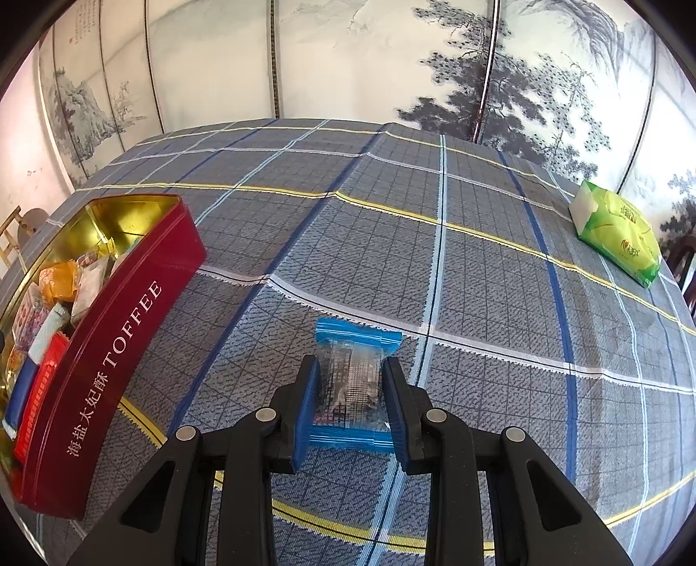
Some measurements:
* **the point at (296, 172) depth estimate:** 26.2 centimetres.
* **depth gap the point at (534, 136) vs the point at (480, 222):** 20.5 centimetres.
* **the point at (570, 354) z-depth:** 13.1 centimetres.
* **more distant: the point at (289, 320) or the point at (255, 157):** The point at (255, 157).
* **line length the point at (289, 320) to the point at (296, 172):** 18.7 centimetres.
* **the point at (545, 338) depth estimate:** 14.0 centimetres.
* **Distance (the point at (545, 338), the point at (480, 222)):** 11.9 centimetres.
